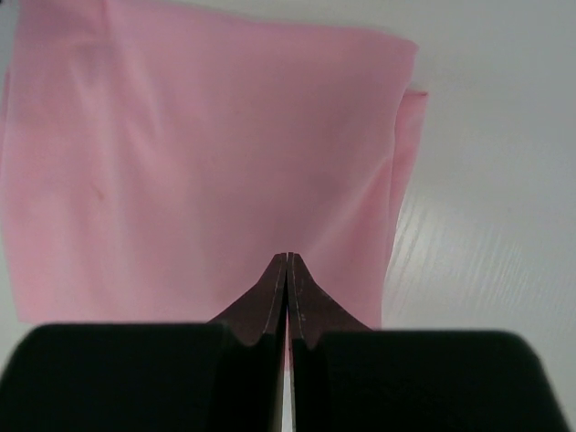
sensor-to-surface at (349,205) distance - 227 mm.
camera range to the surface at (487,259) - 226 mm.
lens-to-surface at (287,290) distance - 106 mm.
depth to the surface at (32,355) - 35 mm.
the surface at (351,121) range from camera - 218 mm.
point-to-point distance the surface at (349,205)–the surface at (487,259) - 94 mm.
